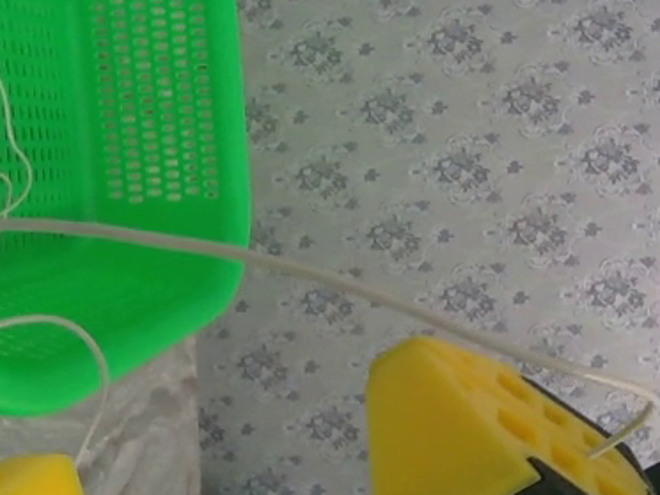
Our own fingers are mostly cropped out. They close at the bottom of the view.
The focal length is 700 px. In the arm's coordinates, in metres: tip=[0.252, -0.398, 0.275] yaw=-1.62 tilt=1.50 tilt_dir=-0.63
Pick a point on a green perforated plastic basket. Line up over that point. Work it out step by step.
Green perforated plastic basket: pixel (149, 18)
Spot straight below the gripper: left of the image
Offset right in the image ≈ 0.178 m
Offset up in the image ≈ 0.317 m
Image right, in the arm's axes = (cos(yaw), sin(yaw)) = (cos(-1.62), sin(-1.62)) = (-0.049, -0.999)
Image up, in the arm's axes = (-sin(yaw), cos(yaw)) = (0.999, -0.049)
Move = offset right * image right + offset up * image up = 0.178 * (-0.049, -0.999) + 0.317 * (0.999, -0.049) = (0.308, -0.193) m
Goal = tip + move = (0.252, -0.398) + (0.308, -0.193) = (0.560, -0.591) m
Length of the move = sqrt(0.308^2 + (-0.193)^2) = 0.363 m
Lined up before the move (within 0.02 m)? 0.363 >= 0.02, so no
